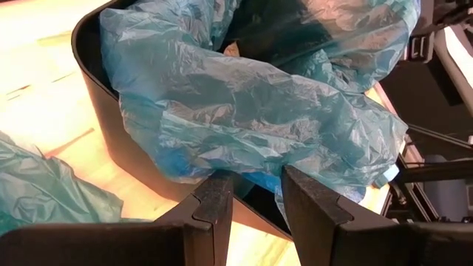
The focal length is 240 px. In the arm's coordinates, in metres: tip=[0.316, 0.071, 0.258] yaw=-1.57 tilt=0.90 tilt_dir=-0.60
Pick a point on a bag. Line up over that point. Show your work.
Bag: at (244, 111)
Going straight down, the gripper lands at: (260, 177)
Error right in the image ≈ -0.010 m
Error up in the image ≈ 0.030 m
Image right, in the arm's axes = (cos(yaw), sin(yaw)) = (cos(-1.57), sin(-1.57)) = (0.001, -1.000)
Image up, in the arm's axes = (-sin(yaw), cos(yaw)) = (1.000, 0.001)
Move = error right × image right + error up × image up = -0.010 × (0.001, -1.000) + 0.030 × (1.000, 0.001) = (0.030, 0.010) m
Target = tip + move = (0.316, 0.071) + (0.030, 0.010) = (0.346, 0.081) m
Length of the move = √(0.030² + 0.010²) = 0.032 m
Lined up before the move (within 0.02 m)? 0.032 ≥ 0.02, so no
